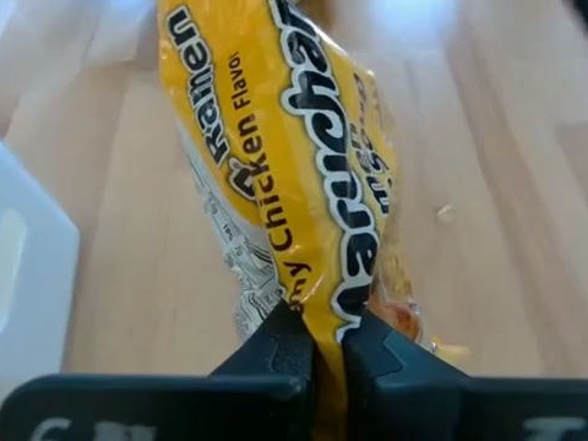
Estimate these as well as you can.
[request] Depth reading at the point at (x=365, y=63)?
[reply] 285 mm
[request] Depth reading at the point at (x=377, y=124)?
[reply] 105 mm
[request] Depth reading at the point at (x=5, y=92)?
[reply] 314 mm
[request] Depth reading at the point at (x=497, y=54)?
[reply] 277 mm
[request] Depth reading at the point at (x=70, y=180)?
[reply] 261 mm
